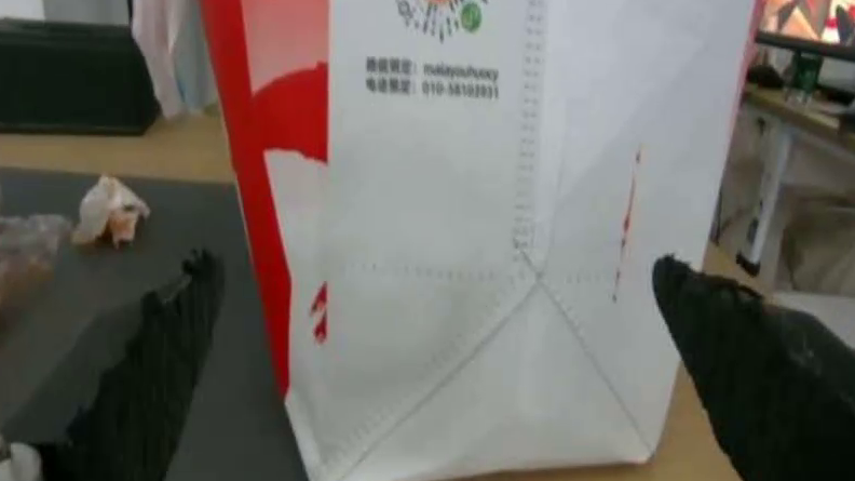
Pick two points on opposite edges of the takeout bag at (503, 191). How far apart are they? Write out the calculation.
Physical size ≈ 23.8 cm
Opposite edges: (239, 191), (718, 191)
Size in pixels = 718 - 239 = 479 px
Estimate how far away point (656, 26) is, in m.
0.226
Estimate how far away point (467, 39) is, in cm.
21.7
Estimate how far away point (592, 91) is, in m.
0.230
